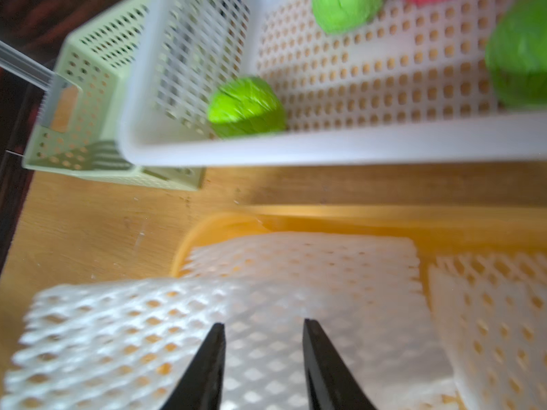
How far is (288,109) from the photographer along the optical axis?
0.749 ft

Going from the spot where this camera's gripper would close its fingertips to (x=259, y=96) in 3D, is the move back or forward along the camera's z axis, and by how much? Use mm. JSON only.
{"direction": "forward", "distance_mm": 79}

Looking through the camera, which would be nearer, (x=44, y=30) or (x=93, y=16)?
(x=93, y=16)

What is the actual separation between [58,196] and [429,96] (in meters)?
0.60

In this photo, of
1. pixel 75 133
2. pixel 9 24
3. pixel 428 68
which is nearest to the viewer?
pixel 428 68

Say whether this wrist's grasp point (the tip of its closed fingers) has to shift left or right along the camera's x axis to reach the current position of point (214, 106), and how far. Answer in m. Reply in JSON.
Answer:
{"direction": "left", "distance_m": 0.043}

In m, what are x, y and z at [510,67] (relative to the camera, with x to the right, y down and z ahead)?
(0.120, -0.065, 0.123)

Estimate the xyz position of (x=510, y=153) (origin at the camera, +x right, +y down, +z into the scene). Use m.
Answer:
(0.072, -0.015, 0.074)

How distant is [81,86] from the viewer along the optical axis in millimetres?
357

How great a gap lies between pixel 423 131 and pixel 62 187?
0.58m

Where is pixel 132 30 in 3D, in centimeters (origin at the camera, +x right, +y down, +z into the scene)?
(-19.9, -23.0, 30.8)

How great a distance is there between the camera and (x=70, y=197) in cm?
40.3

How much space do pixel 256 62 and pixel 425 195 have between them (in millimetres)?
214

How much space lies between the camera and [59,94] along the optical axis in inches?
13.22

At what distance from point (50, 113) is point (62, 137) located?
0.03 m

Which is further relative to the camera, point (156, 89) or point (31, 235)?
point (31, 235)

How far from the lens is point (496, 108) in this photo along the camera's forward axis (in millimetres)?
159

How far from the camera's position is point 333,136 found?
0.318ft

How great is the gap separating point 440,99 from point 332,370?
0.19 m

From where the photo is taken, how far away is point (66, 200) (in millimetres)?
407

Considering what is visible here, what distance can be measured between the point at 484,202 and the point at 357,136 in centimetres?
12.3

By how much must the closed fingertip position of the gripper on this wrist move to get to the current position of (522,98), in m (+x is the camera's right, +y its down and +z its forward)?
(0.136, -0.102, 0.033)

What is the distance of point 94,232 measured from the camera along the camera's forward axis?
34.6 centimetres

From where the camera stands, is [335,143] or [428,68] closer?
[335,143]

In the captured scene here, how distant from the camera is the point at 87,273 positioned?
33.3cm

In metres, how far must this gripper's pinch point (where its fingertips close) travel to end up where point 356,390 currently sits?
0.04

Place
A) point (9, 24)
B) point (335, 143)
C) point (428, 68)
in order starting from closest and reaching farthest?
point (335, 143) → point (428, 68) → point (9, 24)
